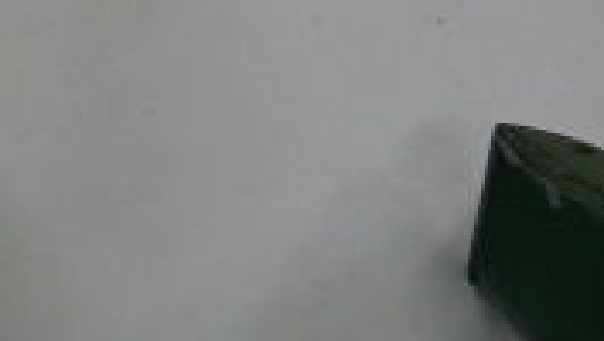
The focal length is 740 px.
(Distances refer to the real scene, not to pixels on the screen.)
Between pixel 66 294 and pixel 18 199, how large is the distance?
16 mm

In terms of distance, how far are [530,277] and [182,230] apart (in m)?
0.045

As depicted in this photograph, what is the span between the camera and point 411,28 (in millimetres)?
130

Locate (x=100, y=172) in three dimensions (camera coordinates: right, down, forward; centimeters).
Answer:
(-3.0, 0.0, 10.7)

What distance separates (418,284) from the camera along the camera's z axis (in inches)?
4.29

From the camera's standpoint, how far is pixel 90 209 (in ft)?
0.340

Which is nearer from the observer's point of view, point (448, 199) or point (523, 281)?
point (523, 281)

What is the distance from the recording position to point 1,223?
0.100 m

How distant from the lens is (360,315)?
105 mm

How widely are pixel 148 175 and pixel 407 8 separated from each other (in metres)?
0.054

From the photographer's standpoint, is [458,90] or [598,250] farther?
[458,90]

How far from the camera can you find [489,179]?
92 millimetres

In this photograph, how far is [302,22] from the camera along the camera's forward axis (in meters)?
0.126

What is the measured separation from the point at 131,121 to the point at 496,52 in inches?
2.42

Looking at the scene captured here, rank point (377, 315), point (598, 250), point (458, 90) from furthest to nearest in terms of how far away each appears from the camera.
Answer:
1. point (458, 90)
2. point (377, 315)
3. point (598, 250)

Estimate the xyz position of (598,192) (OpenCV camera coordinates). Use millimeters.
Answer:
(28, 2, 79)

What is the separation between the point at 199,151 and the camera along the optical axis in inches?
4.39

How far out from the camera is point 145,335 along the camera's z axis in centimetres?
9.7

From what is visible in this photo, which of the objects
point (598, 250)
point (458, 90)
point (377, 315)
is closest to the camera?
point (598, 250)

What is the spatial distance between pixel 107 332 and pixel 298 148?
1.58 inches

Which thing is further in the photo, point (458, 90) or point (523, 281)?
point (458, 90)

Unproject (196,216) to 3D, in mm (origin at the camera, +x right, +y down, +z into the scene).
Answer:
(-16, 7, 107)

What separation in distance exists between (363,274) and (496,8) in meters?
0.056
